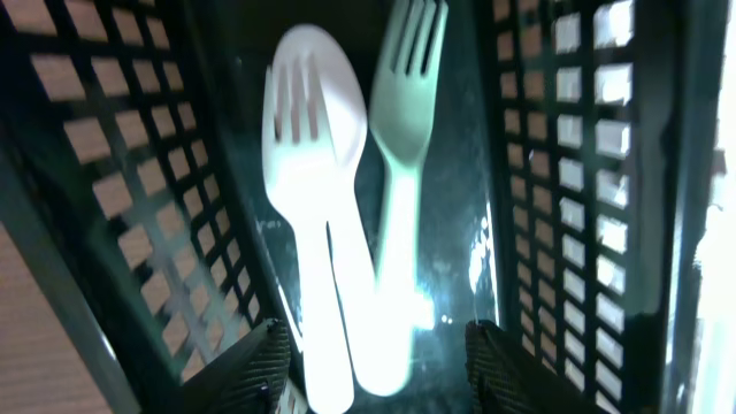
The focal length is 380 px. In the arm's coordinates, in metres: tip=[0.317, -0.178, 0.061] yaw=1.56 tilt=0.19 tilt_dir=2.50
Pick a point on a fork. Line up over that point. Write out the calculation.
Fork: at (300, 165)
Going straight down, the gripper lands at: (351, 246)
Gap right in the image: about -0.018 m
Gap up in the image: about 0.037 m
Image right, in the arm's axes = (cos(yaw), sin(yaw)) = (cos(1.56), sin(1.56)) = (0.011, 1.000)
Image up, in the arm's axes = (-sin(yaw), cos(yaw)) = (-1.000, 0.011)
Move = gap right * image right + gap up * image up = -0.018 * (0.011, 1.000) + 0.037 * (-1.000, 0.011) = (-0.037, -0.018) m
New position = tip + move = (0.317, -0.178) + (-0.037, -0.018) = (0.280, -0.196) m
Distance to move = sqrt((-0.037)^2 + (-0.018)^2) = 0.041 m
Lined up before moving (within 0.02 m)? 0.041 >= 0.02, so no
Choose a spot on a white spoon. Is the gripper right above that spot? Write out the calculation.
White spoon: at (305, 40)
Going straight down, the gripper lands at: (351, 246)
Gap right in the image: about -0.016 m
Gap up in the image: about 0.076 m
Image right, in the arm's axes = (cos(yaw), sin(yaw)) = (cos(1.56), sin(1.56)) = (0.011, 1.000)
Image up, in the arm's axes = (-sin(yaw), cos(yaw)) = (-1.000, 0.011)
Move = gap right * image right + gap up * image up = -0.016 * (0.011, 1.000) + 0.076 * (-1.000, 0.011) = (-0.076, -0.015) m
New position = tip + move = (0.317, -0.178) + (-0.076, -0.015) = (0.241, -0.193) m
Distance to move = sqrt((-0.076)^2 + (-0.015)^2) = 0.077 m
Lined up (within 0.02 m)? 0.077 >= 0.02, so no
